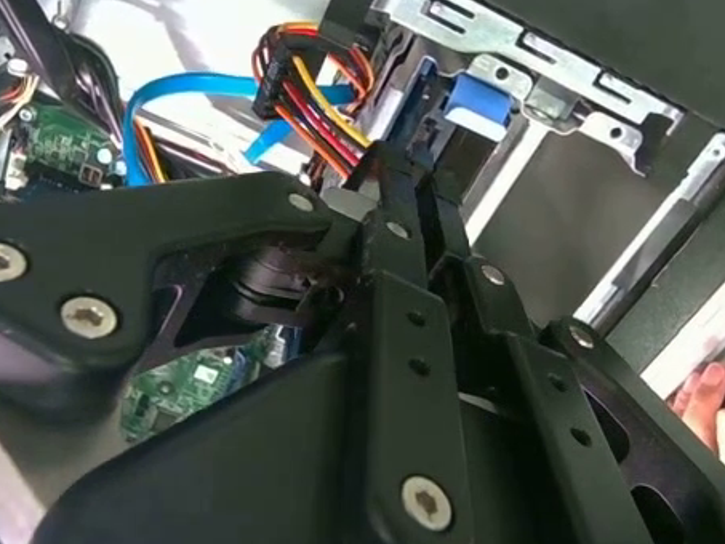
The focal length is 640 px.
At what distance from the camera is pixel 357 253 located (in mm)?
115

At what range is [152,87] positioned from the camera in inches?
7.70

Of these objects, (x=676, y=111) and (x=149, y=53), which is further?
(x=149, y=53)

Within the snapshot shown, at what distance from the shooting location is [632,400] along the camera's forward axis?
0.108 metres

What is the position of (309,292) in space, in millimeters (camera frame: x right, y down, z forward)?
(-9, 3, 113)

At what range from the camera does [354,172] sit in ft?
0.505

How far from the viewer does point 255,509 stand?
0.064m

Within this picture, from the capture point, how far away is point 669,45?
0.466 feet

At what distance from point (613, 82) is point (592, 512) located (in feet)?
0.368

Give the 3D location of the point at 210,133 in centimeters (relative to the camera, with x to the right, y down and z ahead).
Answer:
(-8.1, -7.4, 33.6)

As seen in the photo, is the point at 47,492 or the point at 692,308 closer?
the point at 47,492

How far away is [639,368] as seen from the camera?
19.1cm

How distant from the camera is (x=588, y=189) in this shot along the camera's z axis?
247mm

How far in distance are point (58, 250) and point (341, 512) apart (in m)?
0.044

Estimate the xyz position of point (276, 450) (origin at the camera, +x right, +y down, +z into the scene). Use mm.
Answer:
(-9, 19, 71)

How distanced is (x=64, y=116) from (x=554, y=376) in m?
0.299

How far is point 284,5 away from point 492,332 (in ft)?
0.800

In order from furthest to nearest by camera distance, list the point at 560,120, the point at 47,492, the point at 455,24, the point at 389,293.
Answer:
the point at 560,120 → the point at 455,24 → the point at 389,293 → the point at 47,492

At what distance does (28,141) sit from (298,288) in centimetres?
27.4

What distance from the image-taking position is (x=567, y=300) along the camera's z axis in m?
0.233

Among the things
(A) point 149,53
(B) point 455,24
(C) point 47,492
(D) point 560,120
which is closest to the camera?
(C) point 47,492

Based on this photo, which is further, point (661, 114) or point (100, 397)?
point (661, 114)

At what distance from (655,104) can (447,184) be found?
0.179 ft
